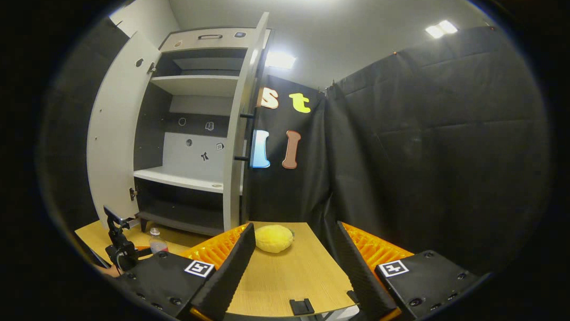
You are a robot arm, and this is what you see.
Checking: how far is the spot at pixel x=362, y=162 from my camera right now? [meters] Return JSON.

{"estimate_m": 1.04}

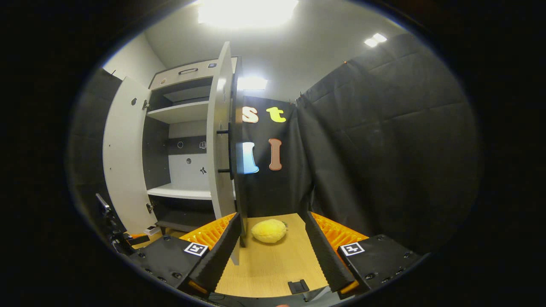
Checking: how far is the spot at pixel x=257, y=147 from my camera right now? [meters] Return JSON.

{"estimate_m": 1.14}

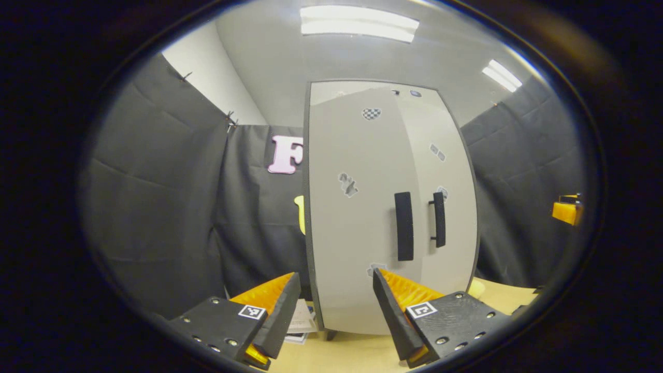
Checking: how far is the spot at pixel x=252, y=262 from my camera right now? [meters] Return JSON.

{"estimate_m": 0.82}

